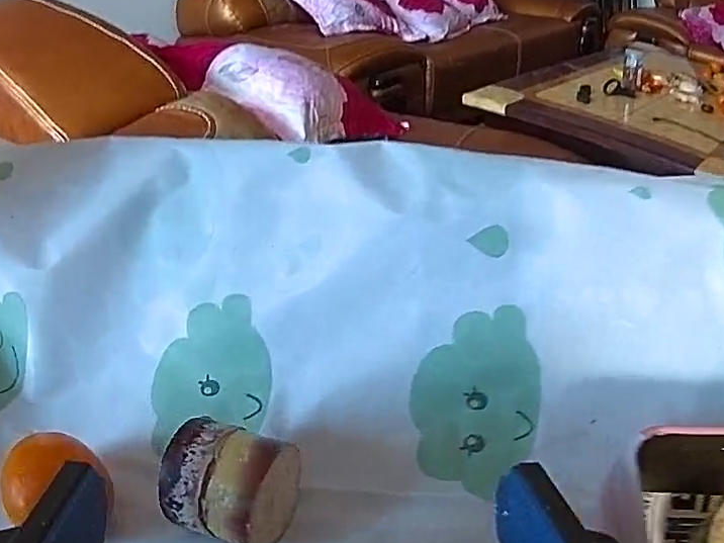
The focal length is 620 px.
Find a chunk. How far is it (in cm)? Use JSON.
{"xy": [231, 496], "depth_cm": 15.8}
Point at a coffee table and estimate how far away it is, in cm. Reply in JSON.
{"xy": [644, 105], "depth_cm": 143.9}
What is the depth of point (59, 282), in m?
0.23
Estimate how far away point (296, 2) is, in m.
2.17
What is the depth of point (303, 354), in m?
0.21
